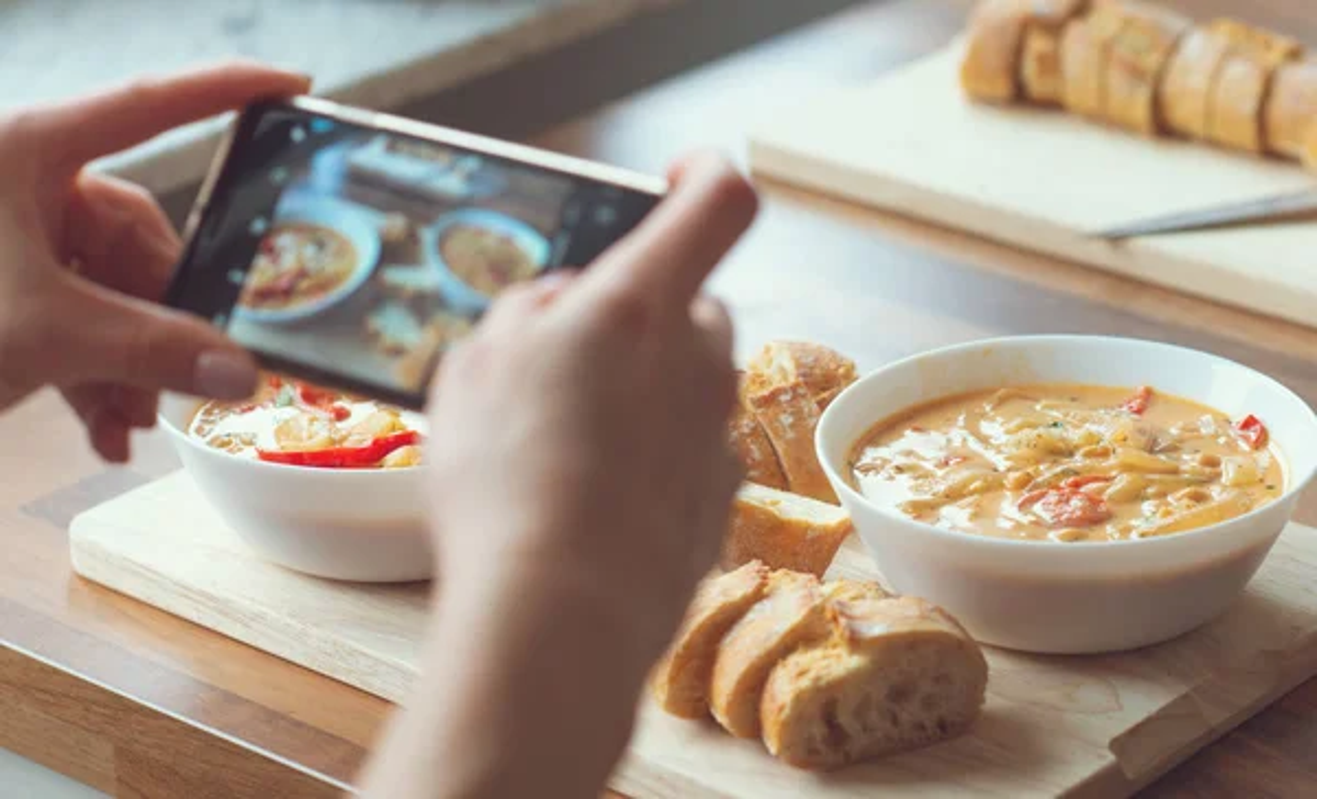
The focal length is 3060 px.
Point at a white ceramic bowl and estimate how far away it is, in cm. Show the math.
Location: (1085, 569)
Opposite edges: (839, 494), (1291, 512)
Apparent span = √((1291 - 839)² + (512 - 494)²) = 452 px
Physical span ≈ 15.0 cm
Distance = focal length × physical span / apparent span = 3060 × 15.0 / 452 = 101.5 cm
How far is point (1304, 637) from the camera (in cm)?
102.8
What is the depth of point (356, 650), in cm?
104.7
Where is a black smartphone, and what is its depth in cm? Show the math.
Location: (383, 240)
Opposite edges: (176, 271), (663, 192)
Apparent span = √((663 - 176)² + (271 - 192)²) = 493 px
Physical span ≈ 14.3 cm
Distance = focal length × physical span / apparent span = 3060 × 14.3 / 493 = 88.8 cm
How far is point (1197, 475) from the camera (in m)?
1.043
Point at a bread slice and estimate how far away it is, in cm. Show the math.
Location: (874, 685)
Opposite edges: (762, 729), (977, 646)
Apparent span = √((977 - 762)² + (729 - 646)²) = 230 px
Physical span ≈ 7.3 cm
Distance = focal length × physical span / apparent span = 3060 × 7.3 / 230 = 97.1 cm
